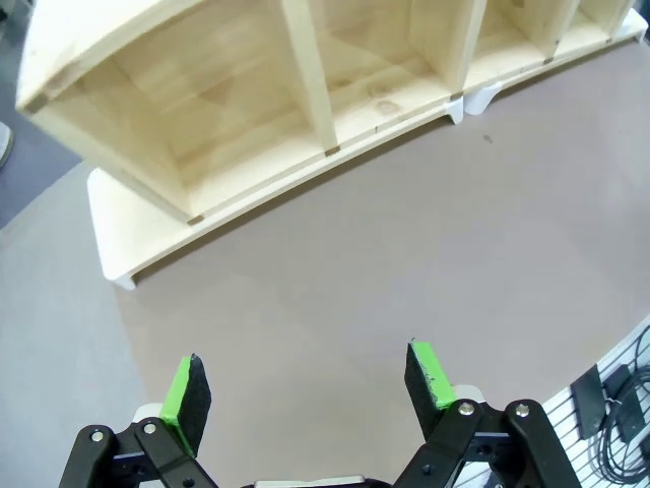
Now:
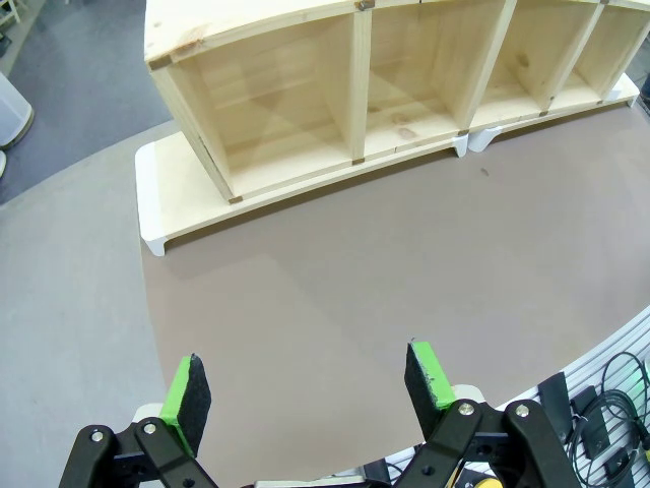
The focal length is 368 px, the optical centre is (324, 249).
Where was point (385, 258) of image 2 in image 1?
[380, 262]
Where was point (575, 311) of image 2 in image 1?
[606, 295]
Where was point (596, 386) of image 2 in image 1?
[629, 364]
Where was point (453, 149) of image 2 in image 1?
[447, 117]
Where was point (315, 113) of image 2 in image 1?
[274, 98]
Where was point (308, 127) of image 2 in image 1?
[267, 118]
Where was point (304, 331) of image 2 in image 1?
[296, 360]
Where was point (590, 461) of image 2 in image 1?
[625, 443]
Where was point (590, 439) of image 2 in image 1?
[624, 422]
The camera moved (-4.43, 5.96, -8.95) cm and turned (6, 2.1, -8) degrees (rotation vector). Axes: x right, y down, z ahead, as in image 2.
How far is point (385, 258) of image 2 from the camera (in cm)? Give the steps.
Match in image 1: (380, 262)
Lens distortion: small
Without the rotation = (380, 262) rotated by (-6, -2.1, 8) degrees = (362, 307)
Parallax in y = 307 - 258 = 49 px
Pixels from centre = 307 - 249 = 58 px
Depth = (focal length * move down - pixels from centre * move ahead) / parallax = (368 * 5.96 - 58 * (-8.95)) / 49 = (2193.28 - (-519.1)) / 49 = 2712.38 / 49 = 55.4 cm
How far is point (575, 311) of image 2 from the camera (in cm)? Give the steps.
Match in image 1: (606, 295)
Lens distortion: too large to triangulate
Estimated depth ≈ 49.9 cm
